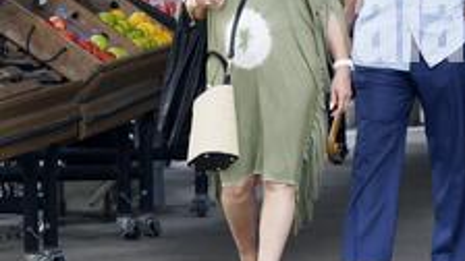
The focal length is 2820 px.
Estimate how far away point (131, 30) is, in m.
11.977
